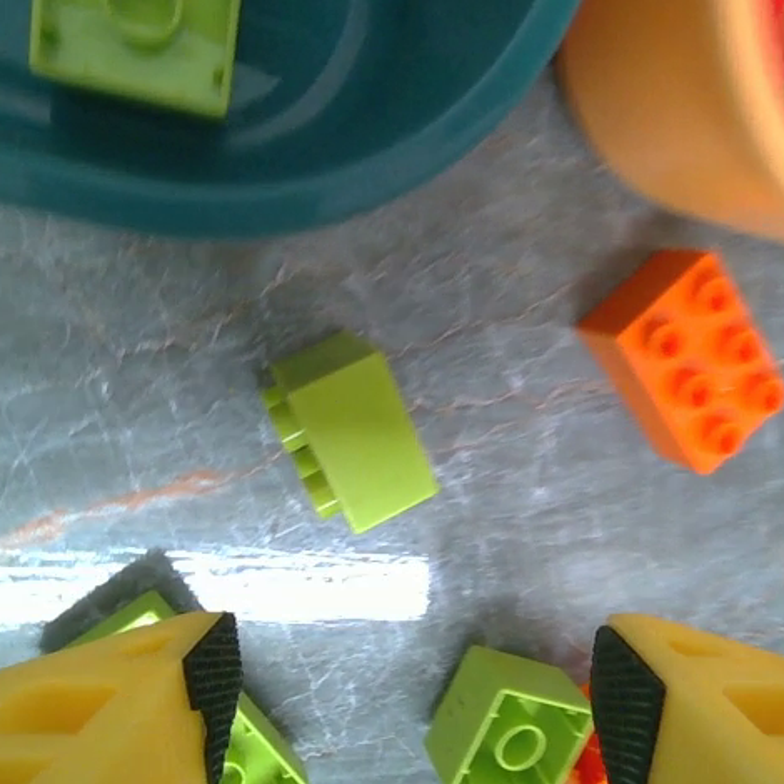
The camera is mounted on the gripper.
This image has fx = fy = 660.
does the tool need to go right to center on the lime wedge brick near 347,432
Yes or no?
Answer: No
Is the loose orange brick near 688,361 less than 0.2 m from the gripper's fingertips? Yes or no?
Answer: Yes
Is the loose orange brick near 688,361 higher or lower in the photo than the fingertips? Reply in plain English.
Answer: In the photo, the loose orange brick near 688,361 appears higher than the fingertips.
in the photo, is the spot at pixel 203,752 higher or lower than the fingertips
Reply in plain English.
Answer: The spot at pixel 203,752 is lower in the photo.
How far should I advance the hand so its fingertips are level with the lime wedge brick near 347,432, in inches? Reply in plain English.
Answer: Along the gripper's pointing direction, the lime wedge brick near 347,432 lies ahead of the fingertips by 1.5 in.
